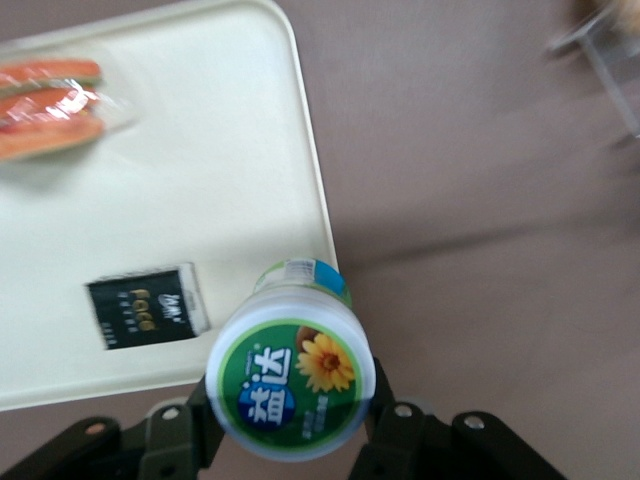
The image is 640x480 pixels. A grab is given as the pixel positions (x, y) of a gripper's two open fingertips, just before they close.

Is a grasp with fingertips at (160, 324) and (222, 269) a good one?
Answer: No

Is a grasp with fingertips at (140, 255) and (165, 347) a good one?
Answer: Yes

